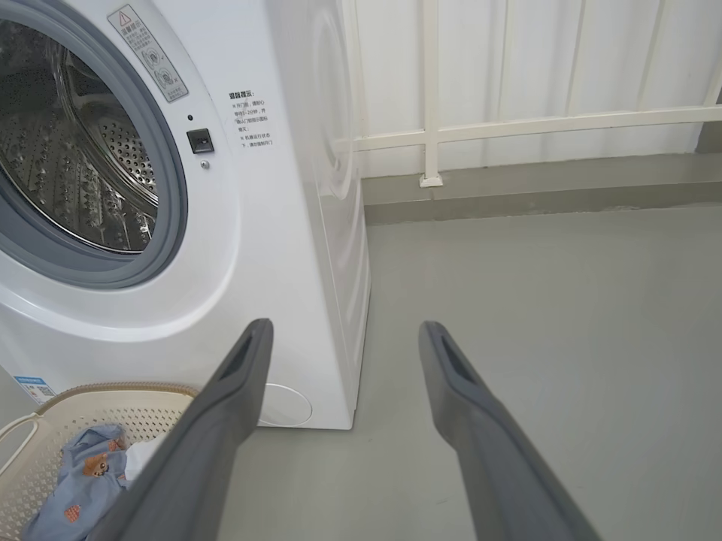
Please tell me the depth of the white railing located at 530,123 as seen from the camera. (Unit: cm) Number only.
106
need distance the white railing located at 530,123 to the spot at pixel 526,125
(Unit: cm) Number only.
1
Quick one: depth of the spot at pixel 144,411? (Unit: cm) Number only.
55
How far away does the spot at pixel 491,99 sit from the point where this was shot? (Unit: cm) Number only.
107
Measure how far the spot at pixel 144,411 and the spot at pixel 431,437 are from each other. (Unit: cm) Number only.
43
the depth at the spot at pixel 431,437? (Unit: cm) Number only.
56
